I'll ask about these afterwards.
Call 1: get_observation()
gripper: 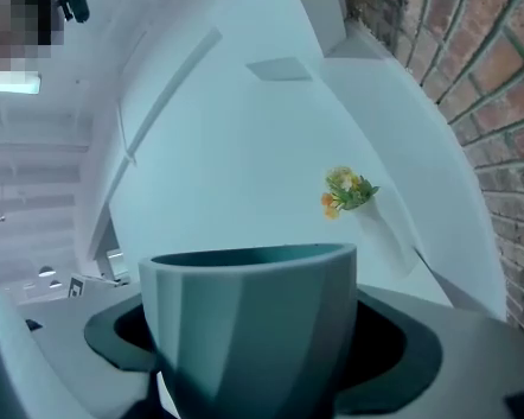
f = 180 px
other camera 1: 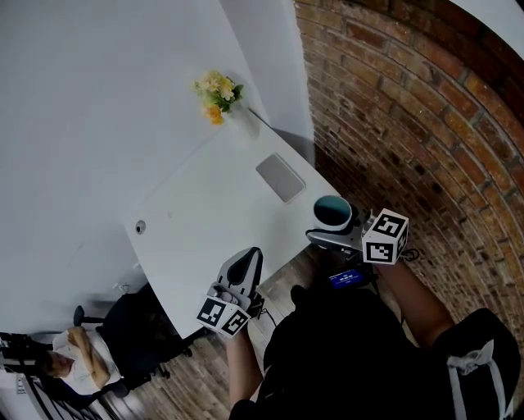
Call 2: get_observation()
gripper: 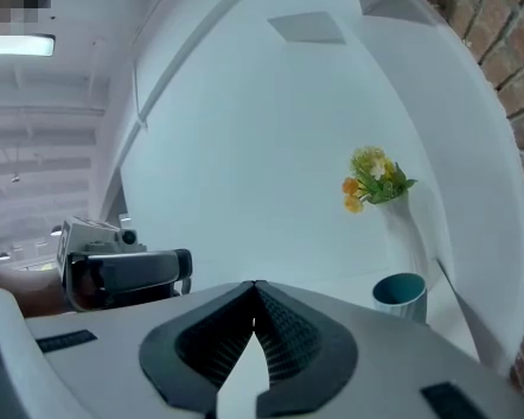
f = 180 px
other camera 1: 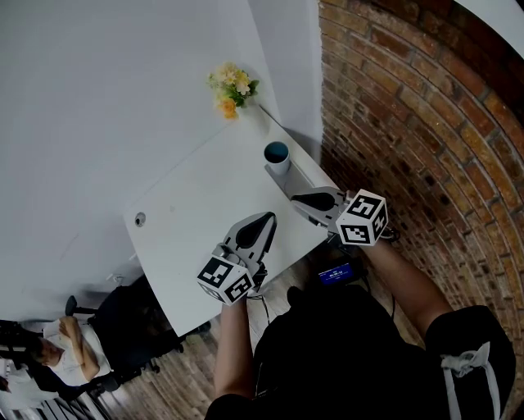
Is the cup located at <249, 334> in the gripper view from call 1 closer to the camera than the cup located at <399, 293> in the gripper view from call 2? Yes
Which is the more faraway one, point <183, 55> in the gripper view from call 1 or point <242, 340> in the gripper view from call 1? point <183, 55> in the gripper view from call 1
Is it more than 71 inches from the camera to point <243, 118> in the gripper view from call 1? No
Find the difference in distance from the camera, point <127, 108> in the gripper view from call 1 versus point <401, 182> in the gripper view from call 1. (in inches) 32.3
